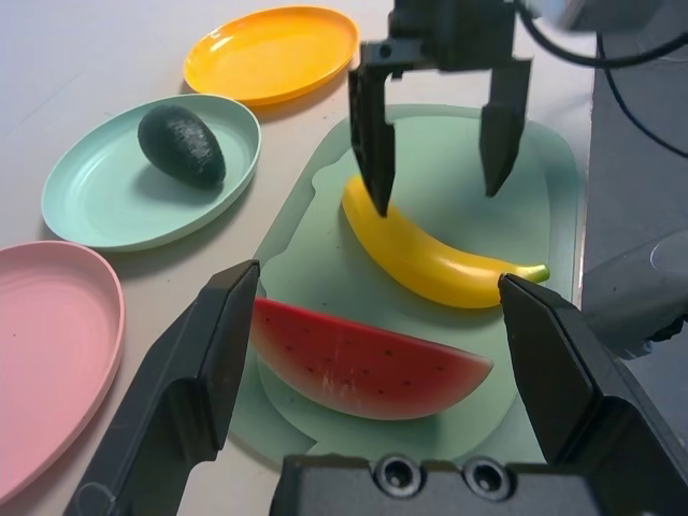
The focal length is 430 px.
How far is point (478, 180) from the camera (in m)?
0.316
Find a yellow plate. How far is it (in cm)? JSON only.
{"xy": [271, 56], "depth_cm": 48.1}
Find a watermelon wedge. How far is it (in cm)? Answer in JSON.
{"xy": [359, 370], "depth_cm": 19.2}
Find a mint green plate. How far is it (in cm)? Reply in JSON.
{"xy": [109, 201], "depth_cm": 35.8}
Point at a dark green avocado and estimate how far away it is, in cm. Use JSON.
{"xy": [175, 140], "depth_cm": 32.7}
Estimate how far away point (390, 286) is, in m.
0.269
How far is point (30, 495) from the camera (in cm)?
22.3
